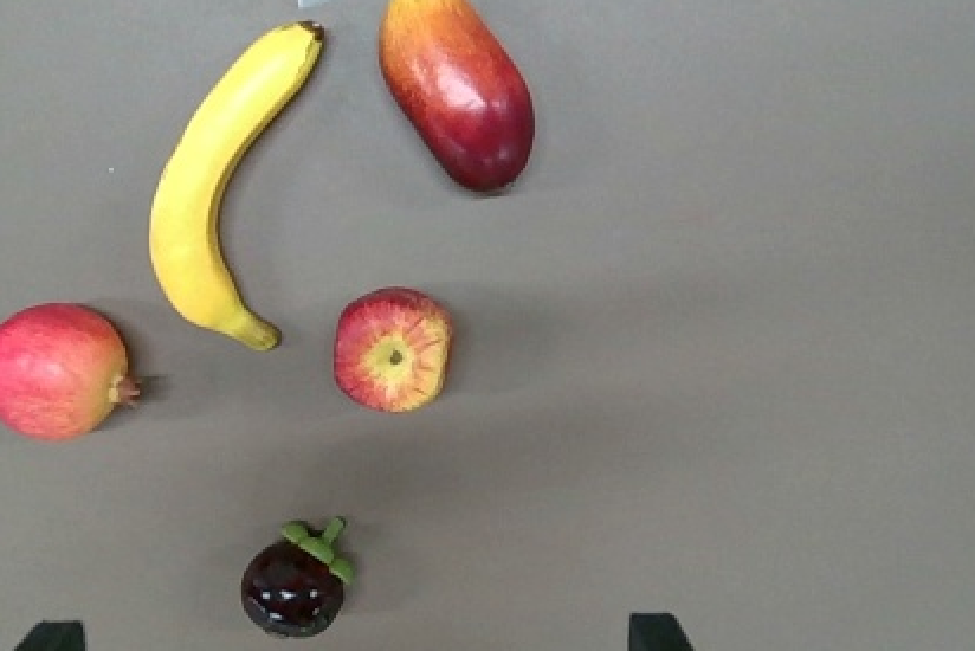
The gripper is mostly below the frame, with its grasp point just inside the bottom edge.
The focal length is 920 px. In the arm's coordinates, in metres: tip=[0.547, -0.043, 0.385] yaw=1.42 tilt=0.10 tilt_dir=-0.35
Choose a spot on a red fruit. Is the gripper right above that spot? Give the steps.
Red fruit: pixel (396, 330)
Where the gripper would land: (418, 271)
Offset right in the picture ~ -0.011 m
Offset up in the picture ~ -0.021 m
Picture right, in the arm's axes = (cos(yaw), sin(yaw)) = (cos(1.42), sin(1.42)) = (0.150, 0.989)
Picture up, in the arm's axes = (-sin(yaw), cos(yaw)) = (-0.989, 0.150)
Move = offset right * picture right + offset up * picture up = -0.011 * (0.150, 0.989) + (-0.021) * (-0.989, 0.150) = (0.019, -0.014) m
Goal = tip + move = (0.547, -0.043) + (0.019, -0.014) = (0.566, -0.057) m
Distance to move = sqrt(0.019**2 + (-0.014)**2) = 0.024 m
Lined up (within 0.02 m)? 0.024 >= 0.02, so no
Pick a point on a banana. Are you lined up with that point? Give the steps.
Banana: pixel (275, 67)
Where the gripper would land: (418, 271)
Offset right in the picture ~ -0.075 m
Offset up in the picture ~ 0.119 m
Picture right, in the arm's axes = (cos(yaw), sin(yaw)) = (cos(1.42), sin(1.42)) = (0.150, 0.989)
Picture up, in the arm's axes = (-sin(yaw), cos(yaw)) = (-0.989, 0.150)
Move = offset right * picture right + offset up * picture up = -0.075 * (0.150, 0.989) + 0.119 * (-0.989, 0.150) = (-0.129, -0.056) m
Goal = tip + move = (0.547, -0.043) + (-0.129, -0.056) = (0.418, -0.099) m
Distance to move = sqrt((-0.129)**2 + (-0.056)**2) = 0.141 m
Lined up (within 0.02 m)? 0.141 >= 0.02, so no
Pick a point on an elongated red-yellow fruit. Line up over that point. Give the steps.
Elongated red-yellow fruit: pixel (448, 69)
Where the gripper would land: (418, 271)
Offset right in the picture ~ 0.019 m
Offset up in the picture ~ 0.115 m
Picture right, in the arm's axes = (cos(yaw), sin(yaw)) = (cos(1.42), sin(1.42)) = (0.150, 0.989)
Picture up, in the arm's axes = (-sin(yaw), cos(yaw)) = (-0.989, 0.150)
Move = offset right * picture right + offset up * picture up = 0.019 * (0.150, 0.989) + 0.115 * (-0.989, 0.150) = (-0.111, 0.036) m
Goal = tip + move = (0.547, -0.043) + (-0.111, 0.036) = (0.436, -0.007) m
Distance to move = sqrt((-0.111)**2 + 0.036**2) = 0.117 m
Lined up to begin with (within 0.02 m)? 0.117 >= 0.02, so no
